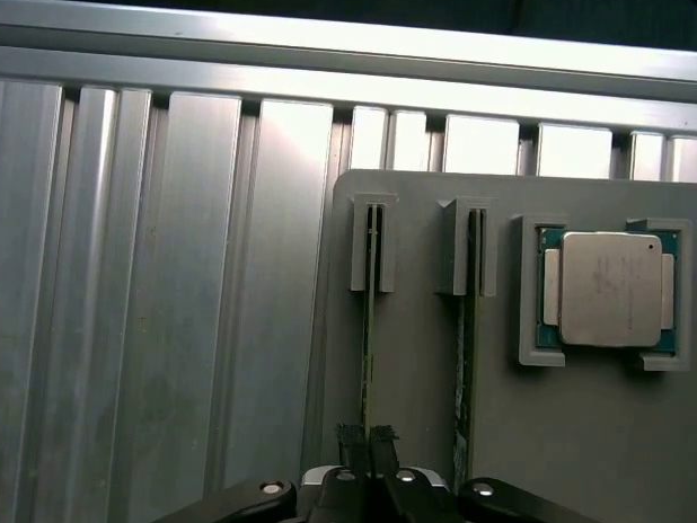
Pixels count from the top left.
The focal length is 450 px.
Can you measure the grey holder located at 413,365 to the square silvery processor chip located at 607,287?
7.8 centimeters.
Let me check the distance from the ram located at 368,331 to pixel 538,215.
8.2 centimeters.
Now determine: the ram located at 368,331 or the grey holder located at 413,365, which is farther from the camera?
The grey holder.
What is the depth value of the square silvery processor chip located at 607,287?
16.5 centimeters.
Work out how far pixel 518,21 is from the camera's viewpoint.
108.6 centimeters.
